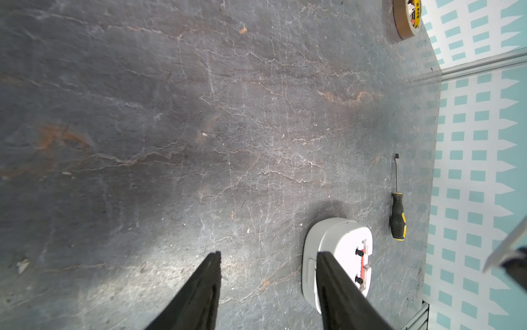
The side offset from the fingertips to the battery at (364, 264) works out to 4.8 in to the right.
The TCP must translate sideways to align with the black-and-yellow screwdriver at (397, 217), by 10.0 in to the right.
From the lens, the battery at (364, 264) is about 8.9 in away.
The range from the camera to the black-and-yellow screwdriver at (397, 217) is 13.9 in.
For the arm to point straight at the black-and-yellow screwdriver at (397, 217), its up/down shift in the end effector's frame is 6.4 in down.
